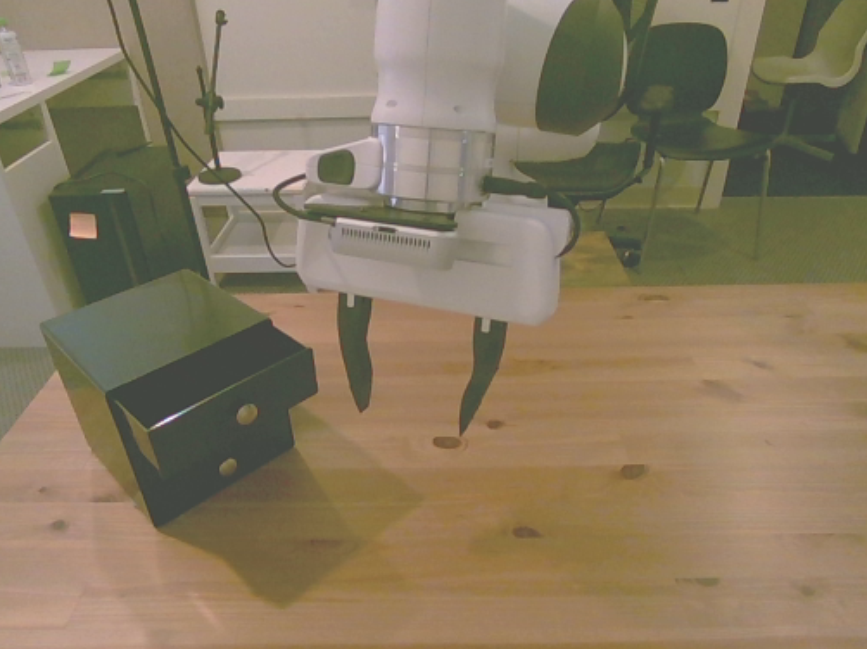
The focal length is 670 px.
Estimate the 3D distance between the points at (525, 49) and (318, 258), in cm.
21.2
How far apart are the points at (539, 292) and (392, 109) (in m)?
0.15
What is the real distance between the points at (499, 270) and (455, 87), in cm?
12.1
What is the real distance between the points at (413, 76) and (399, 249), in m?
0.12
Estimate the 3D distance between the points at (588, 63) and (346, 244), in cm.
21.2
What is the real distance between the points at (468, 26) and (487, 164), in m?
0.09
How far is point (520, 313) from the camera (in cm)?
45.9
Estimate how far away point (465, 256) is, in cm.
46.6
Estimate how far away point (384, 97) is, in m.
0.44
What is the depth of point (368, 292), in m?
0.50
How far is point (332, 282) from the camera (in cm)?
51.0
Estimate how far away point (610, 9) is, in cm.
47.7
